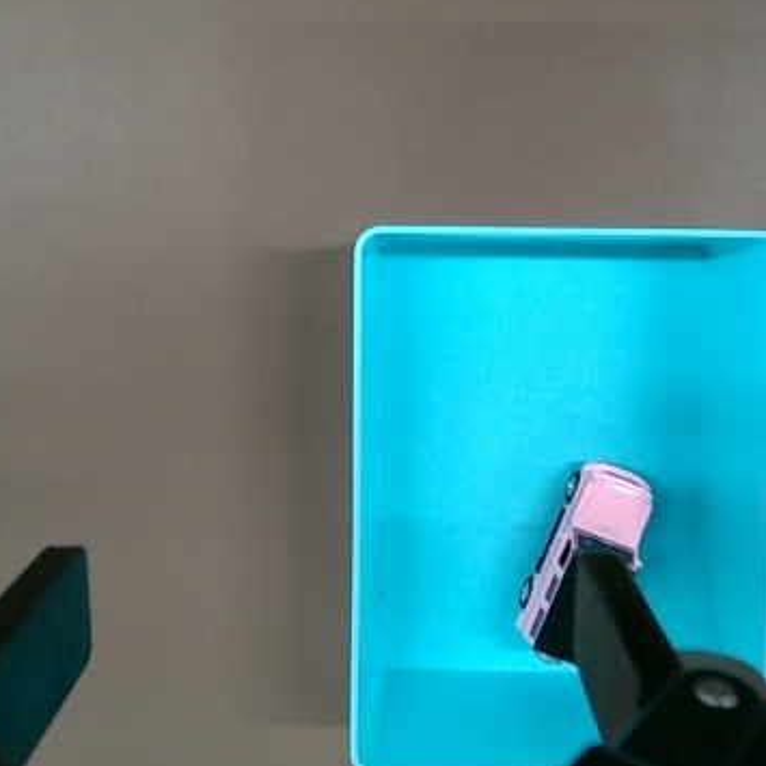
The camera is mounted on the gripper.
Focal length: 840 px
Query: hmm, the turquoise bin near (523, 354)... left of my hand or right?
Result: right
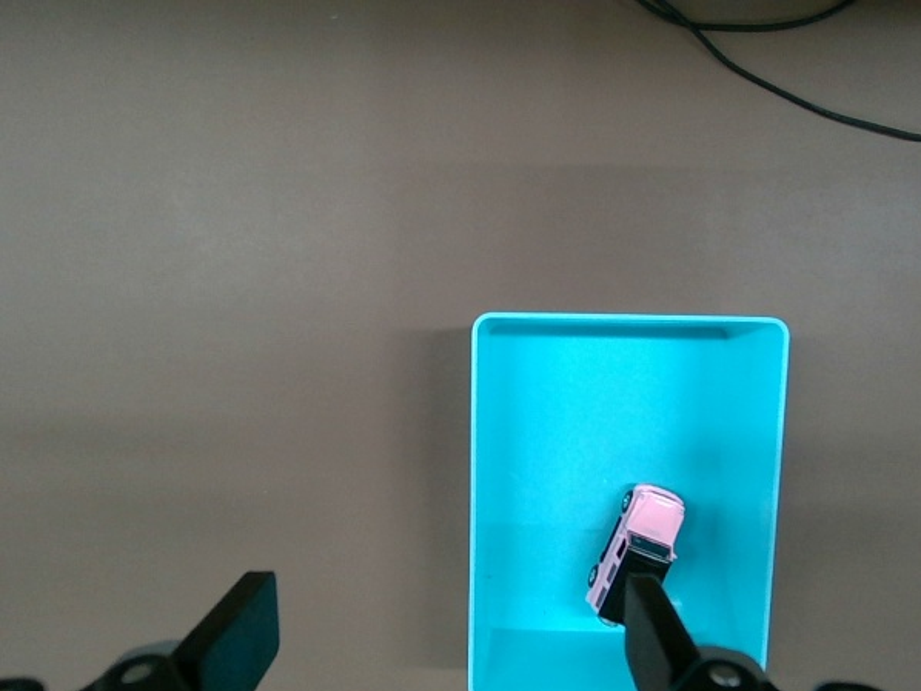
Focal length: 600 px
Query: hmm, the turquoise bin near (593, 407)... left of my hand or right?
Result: right
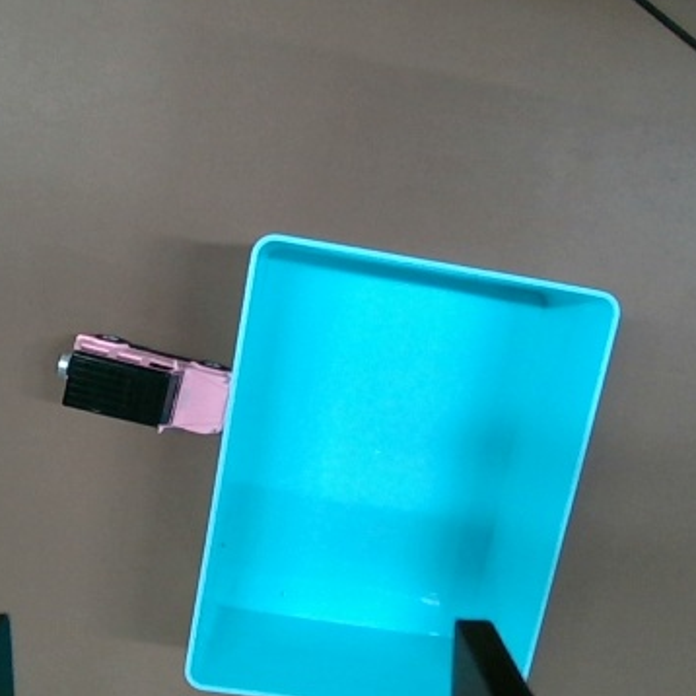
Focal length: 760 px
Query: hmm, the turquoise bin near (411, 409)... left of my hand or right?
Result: right
